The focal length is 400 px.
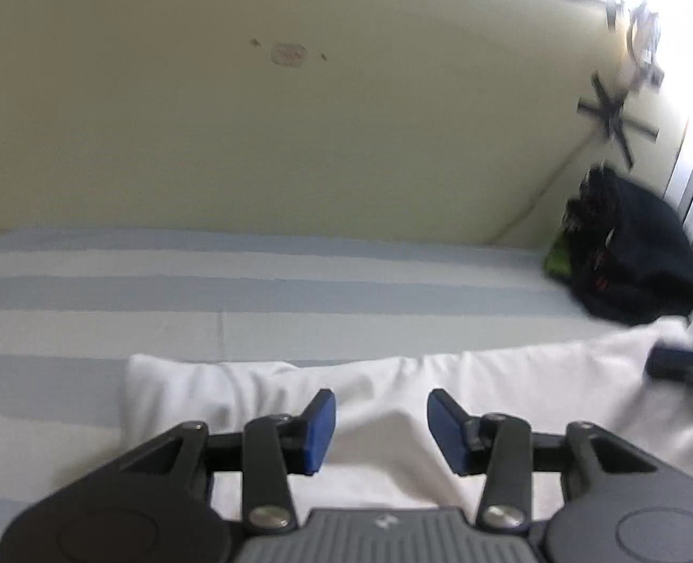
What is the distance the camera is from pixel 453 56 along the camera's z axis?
39.7cm

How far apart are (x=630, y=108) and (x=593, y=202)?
231 millimetres

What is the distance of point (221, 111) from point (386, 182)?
0.693ft

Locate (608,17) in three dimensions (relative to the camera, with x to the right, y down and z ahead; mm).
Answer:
(373, -405, 389)

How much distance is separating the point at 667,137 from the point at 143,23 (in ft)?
2.753

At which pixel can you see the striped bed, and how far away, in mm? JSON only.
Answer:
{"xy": [217, 281], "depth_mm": 346}

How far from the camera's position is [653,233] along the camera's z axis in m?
0.389

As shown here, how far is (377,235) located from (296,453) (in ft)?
1.396

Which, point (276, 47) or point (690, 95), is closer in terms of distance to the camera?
point (276, 47)

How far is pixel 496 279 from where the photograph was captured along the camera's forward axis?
437 mm

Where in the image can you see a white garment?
(429, 382)

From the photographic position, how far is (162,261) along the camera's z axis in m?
0.362

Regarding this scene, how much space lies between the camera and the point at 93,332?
0.874 ft

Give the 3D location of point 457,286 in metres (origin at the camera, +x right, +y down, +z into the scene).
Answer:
(0.117, 0.005, 0.406)

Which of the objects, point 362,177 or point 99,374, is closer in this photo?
point 99,374

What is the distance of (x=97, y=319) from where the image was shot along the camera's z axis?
27.8 cm

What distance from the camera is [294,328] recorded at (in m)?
0.303

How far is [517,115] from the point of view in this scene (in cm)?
45.4

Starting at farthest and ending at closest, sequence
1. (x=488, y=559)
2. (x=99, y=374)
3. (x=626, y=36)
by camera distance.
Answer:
(x=626, y=36) → (x=99, y=374) → (x=488, y=559)
